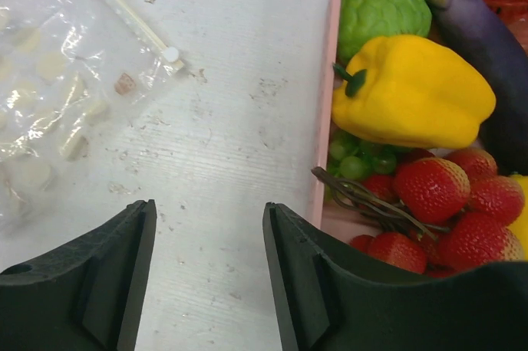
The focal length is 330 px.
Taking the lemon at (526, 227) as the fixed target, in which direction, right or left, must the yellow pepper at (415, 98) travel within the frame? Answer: right
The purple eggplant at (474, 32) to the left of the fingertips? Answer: nope
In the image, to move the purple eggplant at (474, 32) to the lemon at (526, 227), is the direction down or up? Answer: down
